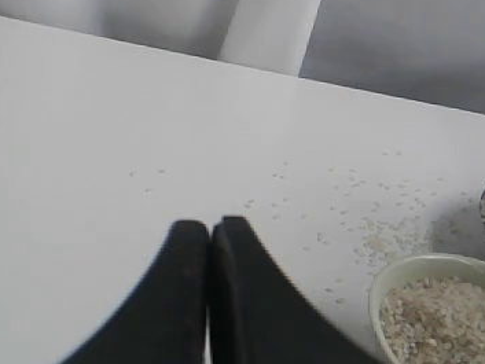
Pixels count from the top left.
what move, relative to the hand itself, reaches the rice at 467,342 right by 13.3 centimeters, down by 15.9 centimeters, forward by 18.4 centimeters
